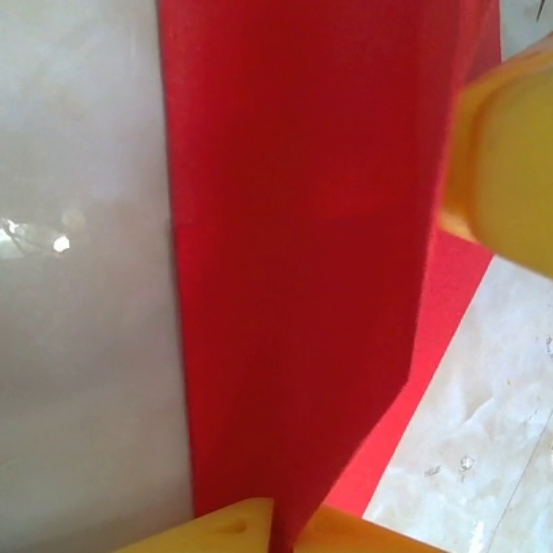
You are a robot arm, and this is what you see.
[request] The gripper should point straight at the red paper sheet at <309, 107>. How far must it move in each in-plane direction?
[reply] 0.1 in to the right, 2.7 in up.
[request] Project the fingertip-to-red paper sheet at <309, 107> vector onto the approach axis: how long is it?
[reply] About 0.4 in.
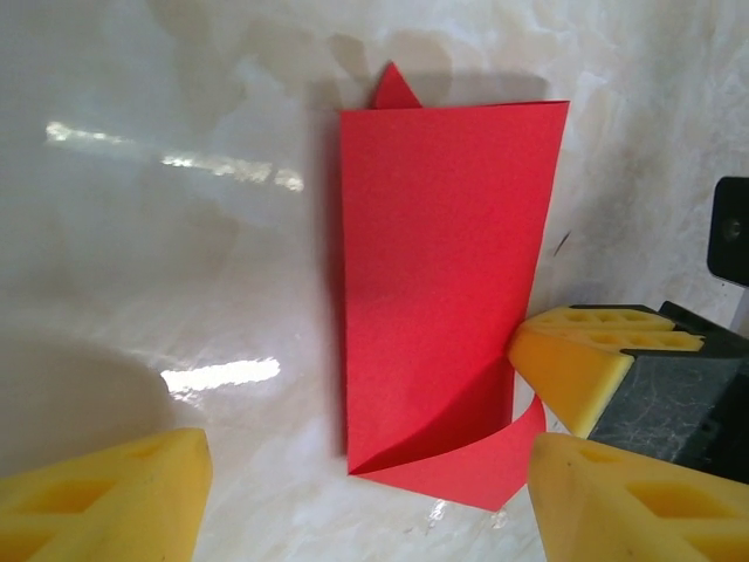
[request] The gripper should point straight at the red paper at <448, 186>. How far must it move in each in-plane direction?
[reply] 0.8 in to the right, 1.6 in up.
[request] Project the fingertip-to-red paper at <448, 186> vector onto the approach axis: how long is it?
[reply] About 2.2 in.
